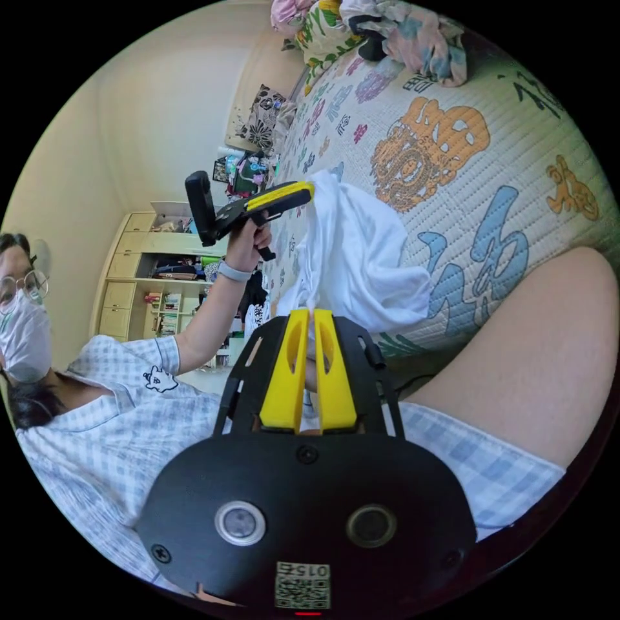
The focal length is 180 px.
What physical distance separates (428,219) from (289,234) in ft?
1.726

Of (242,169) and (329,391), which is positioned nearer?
(329,391)

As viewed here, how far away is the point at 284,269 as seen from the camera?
0.637 m

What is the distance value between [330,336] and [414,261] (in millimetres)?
140

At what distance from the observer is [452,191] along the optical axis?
11.6 cm

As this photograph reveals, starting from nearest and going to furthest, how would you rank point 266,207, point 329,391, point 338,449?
point 338,449
point 329,391
point 266,207

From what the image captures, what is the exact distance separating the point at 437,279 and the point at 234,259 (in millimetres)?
294

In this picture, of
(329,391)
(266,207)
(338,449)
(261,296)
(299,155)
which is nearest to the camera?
(338,449)

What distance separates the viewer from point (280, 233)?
727mm

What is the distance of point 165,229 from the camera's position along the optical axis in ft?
7.245

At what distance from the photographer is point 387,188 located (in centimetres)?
19.5

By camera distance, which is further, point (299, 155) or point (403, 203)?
point (299, 155)

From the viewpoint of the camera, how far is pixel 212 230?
242mm

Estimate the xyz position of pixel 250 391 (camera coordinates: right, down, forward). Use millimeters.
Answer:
(-25, 31, 69)

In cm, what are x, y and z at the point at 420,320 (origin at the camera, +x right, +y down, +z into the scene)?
(11.5, 0.4, 17.2)

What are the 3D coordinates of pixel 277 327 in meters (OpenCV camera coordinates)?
(-0.019, 0.007, 0.103)

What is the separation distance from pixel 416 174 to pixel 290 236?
0.492 meters

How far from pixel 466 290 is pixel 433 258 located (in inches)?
1.79

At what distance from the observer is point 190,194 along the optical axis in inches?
7.44

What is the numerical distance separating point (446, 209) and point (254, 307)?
2.730ft

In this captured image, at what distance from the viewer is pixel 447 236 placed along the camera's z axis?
0.131 m

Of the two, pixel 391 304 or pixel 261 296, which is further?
pixel 261 296

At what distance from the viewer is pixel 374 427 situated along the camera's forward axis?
0.183 feet
